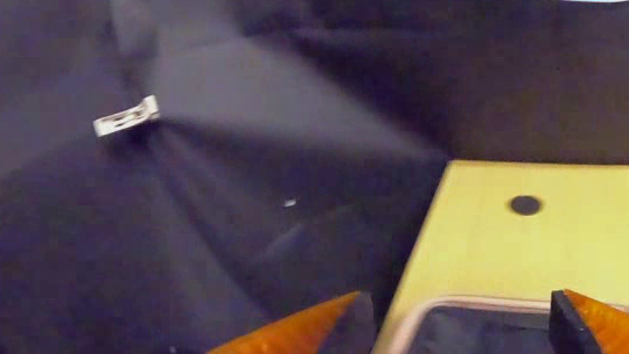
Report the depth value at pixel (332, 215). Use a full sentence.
From where the picture was taken, pixel (332, 215) is about 64.7 cm away.
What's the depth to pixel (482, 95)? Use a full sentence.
From the viewpoint of this photo, pixel (482, 95) is 47.4 cm away.
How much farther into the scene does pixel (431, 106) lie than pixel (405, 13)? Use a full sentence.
Depth-wise, pixel (431, 106) exceeds pixel (405, 13) by 9.4 cm.
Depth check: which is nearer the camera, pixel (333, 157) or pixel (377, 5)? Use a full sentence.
Looking at pixel (333, 157) and pixel (377, 5), the camera sits closer to pixel (377, 5).
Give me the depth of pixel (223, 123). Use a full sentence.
Pixel (223, 123) is at a depth of 53.2 cm.
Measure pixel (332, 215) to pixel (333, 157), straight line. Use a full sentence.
The Euclidean distance from pixel (332, 215) to pixel (333, 157) measures 12.3 cm.
